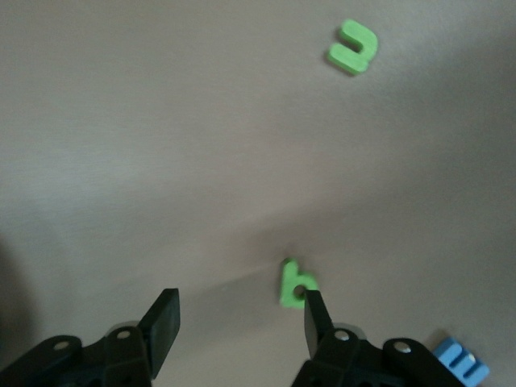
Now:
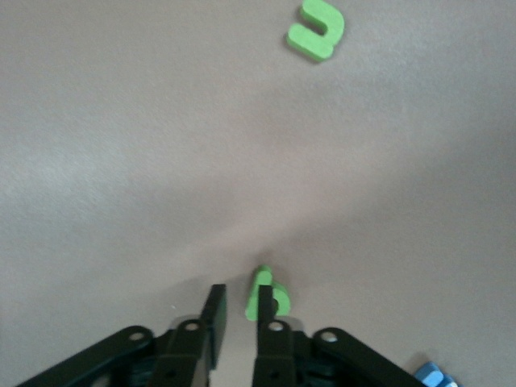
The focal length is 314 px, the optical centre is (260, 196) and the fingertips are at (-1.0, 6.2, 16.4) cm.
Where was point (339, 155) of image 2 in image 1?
[369, 154]
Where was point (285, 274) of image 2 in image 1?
[312, 263]
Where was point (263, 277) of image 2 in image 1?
[290, 267]
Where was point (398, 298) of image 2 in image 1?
[421, 280]
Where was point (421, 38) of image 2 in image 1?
[442, 53]
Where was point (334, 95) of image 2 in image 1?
[367, 103]
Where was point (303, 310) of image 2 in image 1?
[331, 294]
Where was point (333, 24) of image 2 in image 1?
[368, 43]
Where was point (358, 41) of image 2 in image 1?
[388, 57]
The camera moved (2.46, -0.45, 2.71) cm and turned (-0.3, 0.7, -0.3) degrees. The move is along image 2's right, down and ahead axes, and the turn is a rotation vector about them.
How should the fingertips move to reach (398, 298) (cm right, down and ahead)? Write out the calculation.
Same point in image 1: (421, 280)
Lens distortion: small
With the camera's turn undone = (421, 280) rotated by (0.3, -0.7, 0.3) degrees = (416, 279)
Parallax in y = 279 − 298 = -19 px
Pixels from centre = 279 − 196 = 83 px
Depth = (focal length × move down − pixels from centre × move ahead) ÷ parallax = (314 × (-0.45) − 83 × 2.71) ÷ (-19) = (-141.3 − 224.93) ÷ (-19) = -366.23 ÷ (-19) = 19.3 cm
Right of the camera = (x − centre x) × depth ÷ focal length = (398 − 260) × 19.3 ÷ 314 = 8.5 cm
Down from the camera = (y − centre y) × depth ÷ focal length = (298 − 196) × 19.3 ÷ 314 = 6.3 cm
Offset = (right, down, depth) − fingertips = (8.5, 6.3, 19.3) − (-1.0, 6.2, 16.4) = (9.5, 0.1, 2.9) cm
Is that point where the fingertips would close? no
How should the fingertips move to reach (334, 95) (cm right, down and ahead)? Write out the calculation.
Same point in image 1: (367, 103)
Lens distortion: small
With the camera's turn undone = (367, 103) rotated by (0.3, -0.7, 0.3) degrees = (363, 102)
Parallax in x = 363 − 334 = 29 px
Pixels from centre = 363 − 260 = 103 px
Depth = (focal length × move right − pixels from centre × move ahead) ÷ parallax = (314 × 2.46 − 103 × 2.71) ÷ 29 = (772.44 − 279.13) ÷ 29 = 493.31 ÷ 29 = 17.0 cm
Right of the camera = (x − centre x) × depth ÷ focal length = (334 − 260) × 17.0 ÷ 314 = 4.0 cm
Down from the camera = (y − centre y) × depth ÷ focal length = (95 − 196) × 17.0 ÷ 314 = -5.5 cm
Offset = (right, down, depth) − fingertips = (4.0, -5.5, 17.0) − (-1.0, 6.2, 16.4) = (5.0, -11.7, 0.6) cm
Is that point where the fingertips would close? no
